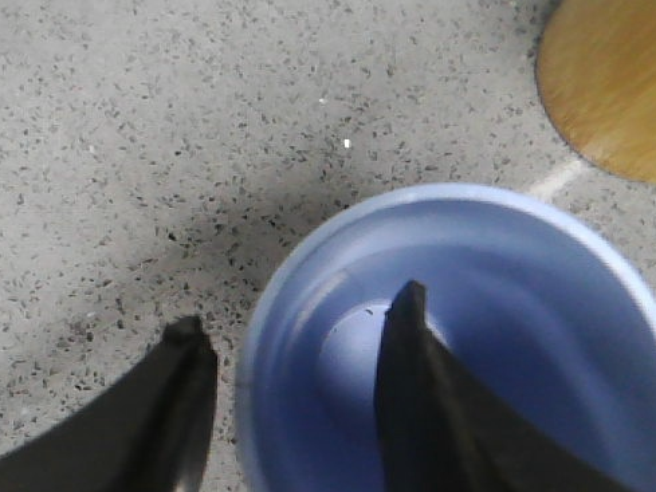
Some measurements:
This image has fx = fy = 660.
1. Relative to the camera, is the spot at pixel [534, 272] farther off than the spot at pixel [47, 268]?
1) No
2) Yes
1) No
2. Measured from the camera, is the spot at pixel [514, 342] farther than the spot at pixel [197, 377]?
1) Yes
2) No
1) Yes
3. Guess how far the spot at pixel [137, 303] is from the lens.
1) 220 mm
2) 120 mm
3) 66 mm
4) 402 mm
1) 220 mm
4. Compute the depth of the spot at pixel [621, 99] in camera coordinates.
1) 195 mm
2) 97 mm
1) 195 mm
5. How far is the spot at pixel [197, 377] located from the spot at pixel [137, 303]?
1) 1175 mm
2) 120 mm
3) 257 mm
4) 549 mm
2) 120 mm
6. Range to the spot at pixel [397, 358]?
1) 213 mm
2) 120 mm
2) 120 mm
